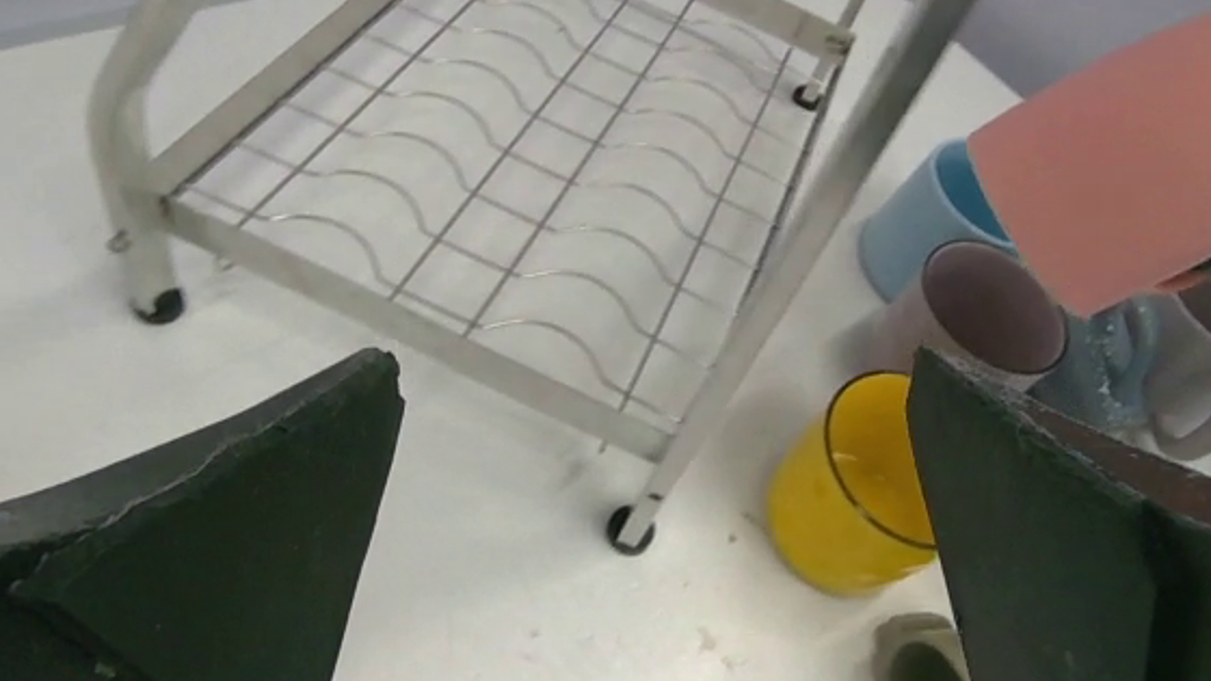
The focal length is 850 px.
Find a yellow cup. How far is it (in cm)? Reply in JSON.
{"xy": [850, 517], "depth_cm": 36.7}
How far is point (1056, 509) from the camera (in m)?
0.093
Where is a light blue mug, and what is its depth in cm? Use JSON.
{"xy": [941, 208], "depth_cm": 50.4}
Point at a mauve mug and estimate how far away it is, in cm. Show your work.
Location: (974, 305)
Opposite edges: (893, 301), (1065, 324)
Apparent span = sqrt((1065 - 893)^2 + (324 - 301)^2) = 174 px
Actual span ≈ 9.5 cm
Distance = focal length * actual span / apparent span = 850 * 9.5 / 174 = 46.4 cm
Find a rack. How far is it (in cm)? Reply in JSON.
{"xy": [528, 161], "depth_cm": 55.0}
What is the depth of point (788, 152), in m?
0.625
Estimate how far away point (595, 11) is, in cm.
65.9
